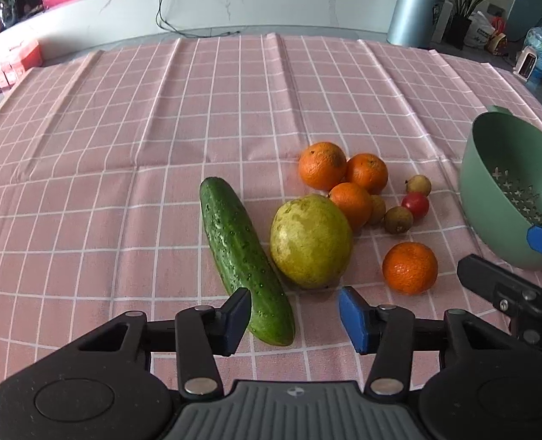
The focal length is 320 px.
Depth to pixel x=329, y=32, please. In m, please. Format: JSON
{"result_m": 1.453}
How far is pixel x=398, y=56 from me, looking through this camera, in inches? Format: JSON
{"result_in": 19.7}
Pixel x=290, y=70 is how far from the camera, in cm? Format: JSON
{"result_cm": 43.4}
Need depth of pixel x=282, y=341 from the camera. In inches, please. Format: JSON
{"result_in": 7.8}
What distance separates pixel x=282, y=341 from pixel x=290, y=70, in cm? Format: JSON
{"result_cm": 38.5}
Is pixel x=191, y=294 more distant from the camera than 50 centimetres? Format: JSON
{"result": false}
